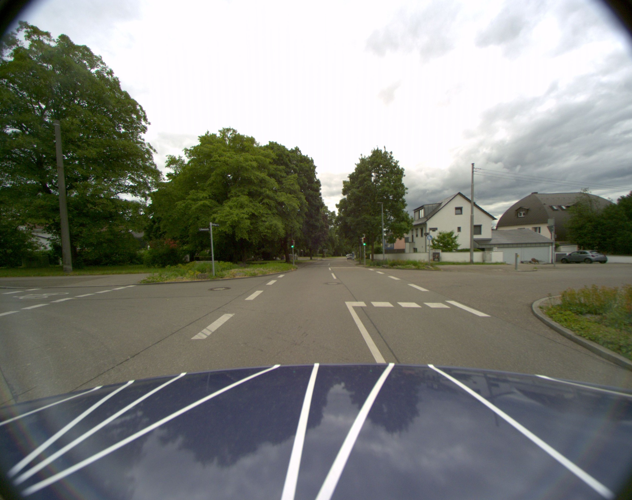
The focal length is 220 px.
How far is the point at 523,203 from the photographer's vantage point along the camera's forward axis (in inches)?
1518

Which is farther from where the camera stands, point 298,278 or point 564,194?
point 564,194

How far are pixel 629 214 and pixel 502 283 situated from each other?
32.0 metres

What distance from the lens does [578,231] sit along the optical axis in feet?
97.2

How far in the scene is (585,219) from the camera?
96.2 feet

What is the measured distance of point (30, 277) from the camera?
1267 cm

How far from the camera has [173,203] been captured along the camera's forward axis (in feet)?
72.7

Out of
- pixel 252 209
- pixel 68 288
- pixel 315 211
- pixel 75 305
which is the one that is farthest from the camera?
pixel 315 211

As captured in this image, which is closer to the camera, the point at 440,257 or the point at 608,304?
the point at 608,304

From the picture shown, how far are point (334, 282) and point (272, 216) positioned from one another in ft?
39.0

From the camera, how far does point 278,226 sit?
19.3 metres

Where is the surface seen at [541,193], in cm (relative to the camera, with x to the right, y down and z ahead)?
(3803, -988, 3761)

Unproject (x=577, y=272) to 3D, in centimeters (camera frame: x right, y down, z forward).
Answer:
(1794, 139, 1528)

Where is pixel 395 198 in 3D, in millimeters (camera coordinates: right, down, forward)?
(8647, -5890, 24432)

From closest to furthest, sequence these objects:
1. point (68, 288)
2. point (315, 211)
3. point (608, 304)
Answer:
point (608, 304), point (68, 288), point (315, 211)

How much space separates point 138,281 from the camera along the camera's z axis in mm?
12108

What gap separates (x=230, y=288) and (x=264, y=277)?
3991mm

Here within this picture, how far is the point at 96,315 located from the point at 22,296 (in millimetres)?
5659

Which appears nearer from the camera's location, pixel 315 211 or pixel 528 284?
pixel 528 284

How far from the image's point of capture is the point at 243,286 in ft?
33.8

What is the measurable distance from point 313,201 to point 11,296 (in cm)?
2541

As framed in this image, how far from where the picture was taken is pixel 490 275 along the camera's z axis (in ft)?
44.7

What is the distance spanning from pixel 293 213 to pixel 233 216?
6.26 m
